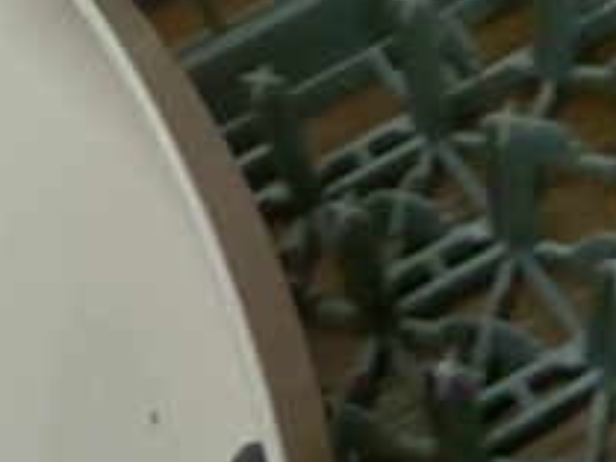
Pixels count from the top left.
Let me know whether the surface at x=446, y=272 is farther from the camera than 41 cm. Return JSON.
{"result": false}
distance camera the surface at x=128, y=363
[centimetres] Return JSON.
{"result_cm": 12}
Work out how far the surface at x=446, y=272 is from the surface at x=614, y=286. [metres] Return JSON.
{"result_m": 0.08}
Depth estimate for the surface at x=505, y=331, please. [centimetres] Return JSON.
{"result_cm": 31}
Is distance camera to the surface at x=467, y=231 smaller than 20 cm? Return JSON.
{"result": false}
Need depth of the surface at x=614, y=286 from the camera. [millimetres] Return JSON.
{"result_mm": 247}
